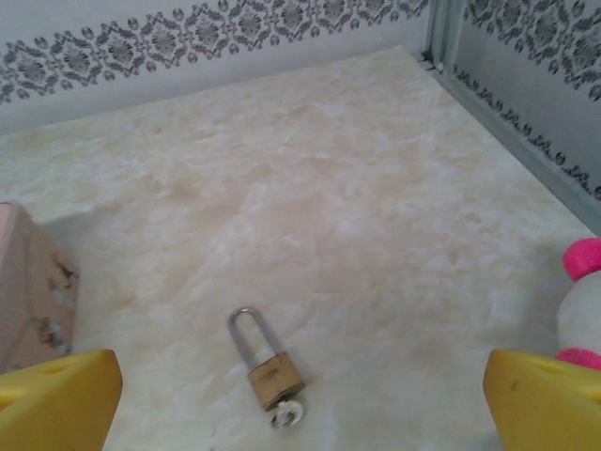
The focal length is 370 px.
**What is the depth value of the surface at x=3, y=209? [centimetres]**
26.8 centimetres

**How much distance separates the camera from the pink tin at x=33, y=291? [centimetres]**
25.6 centimetres

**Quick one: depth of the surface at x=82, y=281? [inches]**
12.8 inches

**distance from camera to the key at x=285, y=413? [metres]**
0.232 metres

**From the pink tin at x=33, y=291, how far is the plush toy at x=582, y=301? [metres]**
0.347 metres

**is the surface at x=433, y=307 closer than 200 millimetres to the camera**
No

